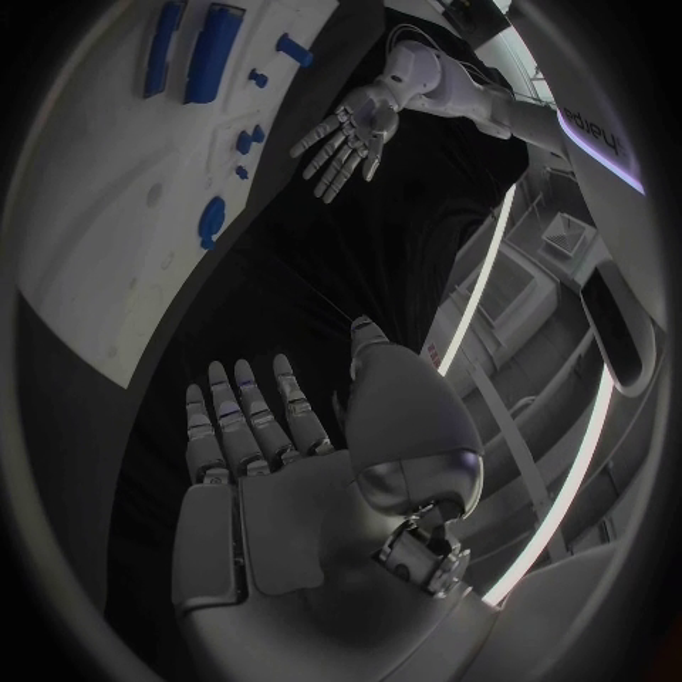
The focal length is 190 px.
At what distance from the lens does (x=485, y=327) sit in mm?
2048

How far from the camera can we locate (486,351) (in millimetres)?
1966

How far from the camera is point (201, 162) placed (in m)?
0.17

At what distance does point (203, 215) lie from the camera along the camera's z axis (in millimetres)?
247

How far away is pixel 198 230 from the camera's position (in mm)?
264

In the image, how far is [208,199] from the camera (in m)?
0.24
